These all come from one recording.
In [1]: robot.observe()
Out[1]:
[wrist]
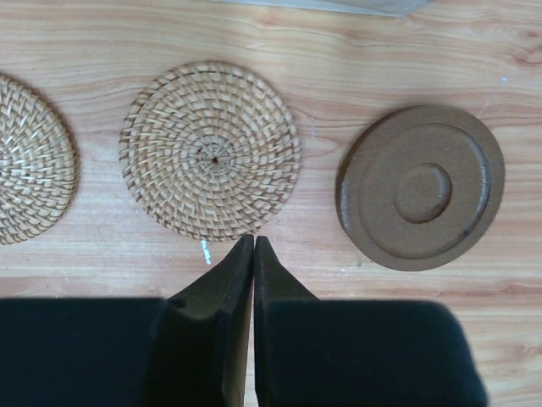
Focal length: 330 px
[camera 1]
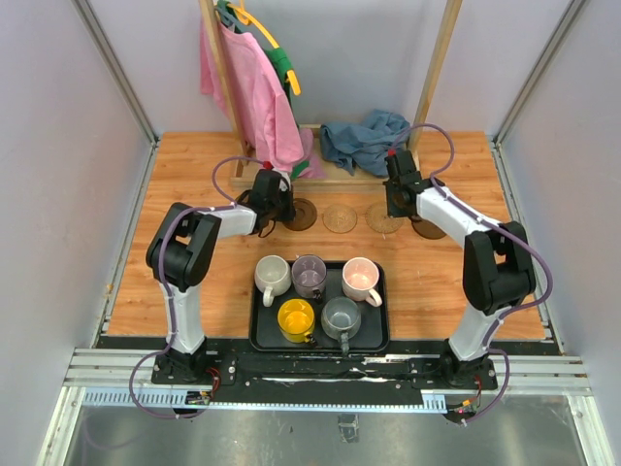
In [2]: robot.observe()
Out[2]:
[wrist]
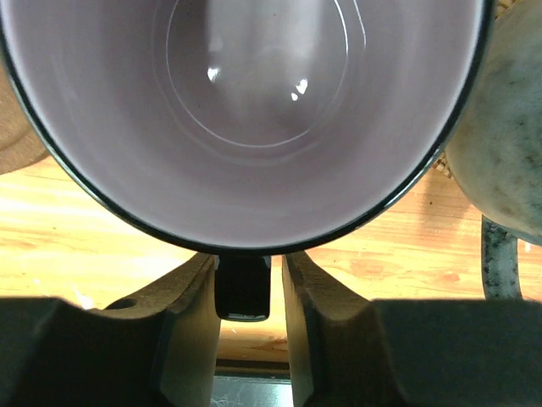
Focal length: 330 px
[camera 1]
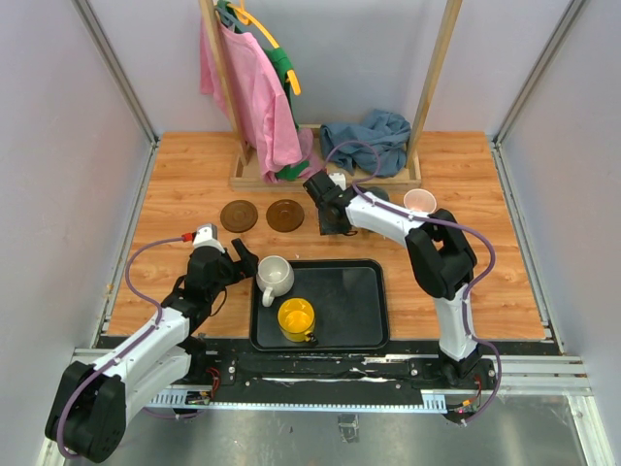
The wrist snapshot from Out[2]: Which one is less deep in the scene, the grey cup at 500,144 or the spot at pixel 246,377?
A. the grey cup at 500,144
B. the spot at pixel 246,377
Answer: A. the grey cup at 500,144
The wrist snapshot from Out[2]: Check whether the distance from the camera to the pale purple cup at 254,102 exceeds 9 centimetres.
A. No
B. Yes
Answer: B. Yes
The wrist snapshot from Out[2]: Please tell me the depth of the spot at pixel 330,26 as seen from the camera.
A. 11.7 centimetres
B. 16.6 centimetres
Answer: A. 11.7 centimetres
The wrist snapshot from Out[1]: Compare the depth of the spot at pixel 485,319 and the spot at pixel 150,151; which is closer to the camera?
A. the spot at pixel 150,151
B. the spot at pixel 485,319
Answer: A. the spot at pixel 150,151
